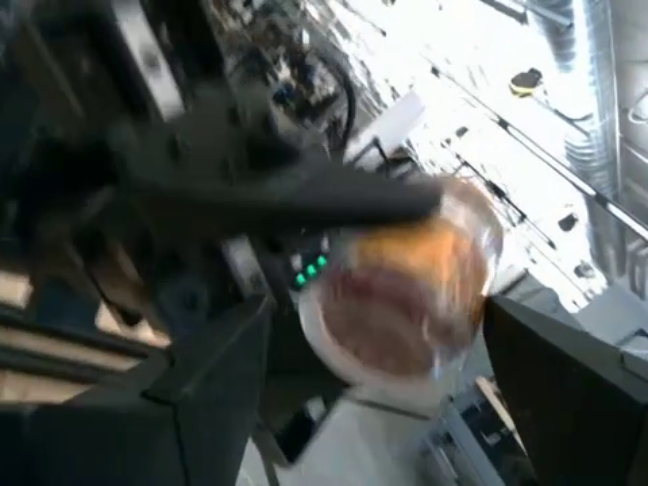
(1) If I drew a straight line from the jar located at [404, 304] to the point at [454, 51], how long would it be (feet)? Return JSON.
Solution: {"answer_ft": 15.0}
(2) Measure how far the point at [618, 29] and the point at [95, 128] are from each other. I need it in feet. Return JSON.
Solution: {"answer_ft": 11.7}
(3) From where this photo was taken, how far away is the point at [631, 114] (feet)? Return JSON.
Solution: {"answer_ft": 10.6}
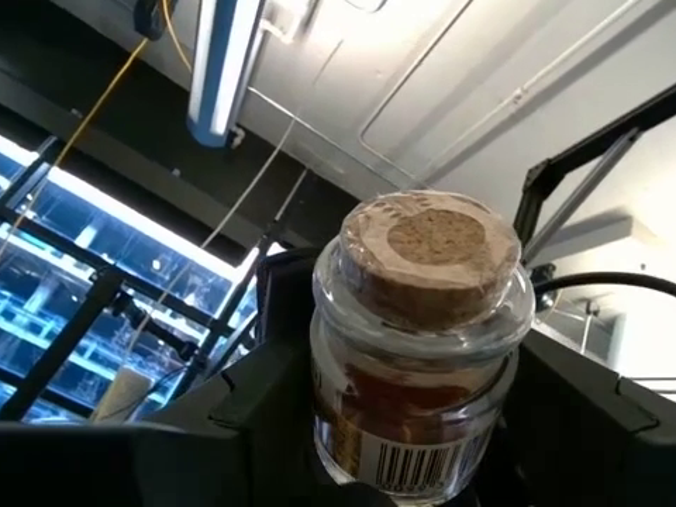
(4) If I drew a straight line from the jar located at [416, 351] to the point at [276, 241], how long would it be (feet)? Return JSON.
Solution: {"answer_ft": 10.7}
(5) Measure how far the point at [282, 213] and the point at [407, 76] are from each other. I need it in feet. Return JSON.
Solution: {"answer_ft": 4.6}
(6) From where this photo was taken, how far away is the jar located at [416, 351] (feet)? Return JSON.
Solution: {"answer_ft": 0.2}
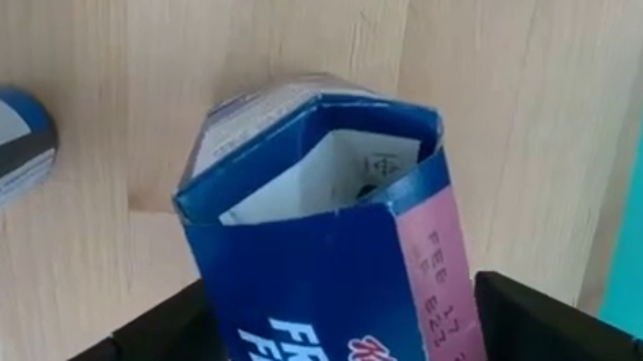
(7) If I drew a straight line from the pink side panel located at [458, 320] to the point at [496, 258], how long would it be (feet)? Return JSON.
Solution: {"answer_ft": 0.5}
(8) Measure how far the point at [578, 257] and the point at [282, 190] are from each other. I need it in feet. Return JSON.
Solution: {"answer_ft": 0.6}
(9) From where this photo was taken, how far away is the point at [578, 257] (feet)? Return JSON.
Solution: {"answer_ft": 0.7}
